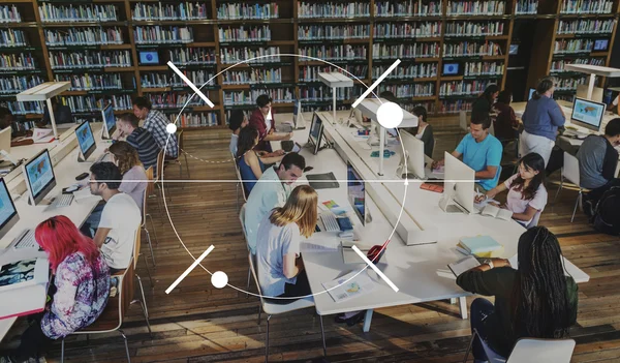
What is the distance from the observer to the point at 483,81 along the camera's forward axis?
864cm

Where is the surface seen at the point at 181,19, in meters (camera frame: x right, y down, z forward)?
(-2.07, -2.61, 7.42)

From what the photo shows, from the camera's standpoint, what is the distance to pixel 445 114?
8.70 m

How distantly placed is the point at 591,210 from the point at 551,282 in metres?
3.11

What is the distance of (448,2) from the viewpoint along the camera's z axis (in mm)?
7953

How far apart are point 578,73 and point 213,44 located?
6.80 meters

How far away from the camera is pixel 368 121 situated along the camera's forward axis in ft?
19.6

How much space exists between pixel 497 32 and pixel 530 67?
1189 mm

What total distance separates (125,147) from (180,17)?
13.8ft

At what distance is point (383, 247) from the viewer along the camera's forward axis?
285cm

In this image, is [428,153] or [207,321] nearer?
[207,321]

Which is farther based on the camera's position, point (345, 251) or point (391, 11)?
point (391, 11)

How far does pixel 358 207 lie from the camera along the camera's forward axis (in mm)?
3301

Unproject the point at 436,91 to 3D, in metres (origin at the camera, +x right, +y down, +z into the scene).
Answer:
(2.33, -1.65, 8.48)

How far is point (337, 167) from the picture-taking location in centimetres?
468

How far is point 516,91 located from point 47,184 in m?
8.53

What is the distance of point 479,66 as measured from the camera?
333 inches

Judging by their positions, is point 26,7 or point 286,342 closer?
point 286,342

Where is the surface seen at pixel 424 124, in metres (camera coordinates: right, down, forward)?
(1.23, -0.61, 4.98)

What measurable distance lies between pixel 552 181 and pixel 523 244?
4.25 meters

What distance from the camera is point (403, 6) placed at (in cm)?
789

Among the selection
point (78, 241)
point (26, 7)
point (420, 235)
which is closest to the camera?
point (78, 241)

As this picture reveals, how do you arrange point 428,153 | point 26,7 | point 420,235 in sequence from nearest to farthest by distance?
1. point 420,235
2. point 428,153
3. point 26,7
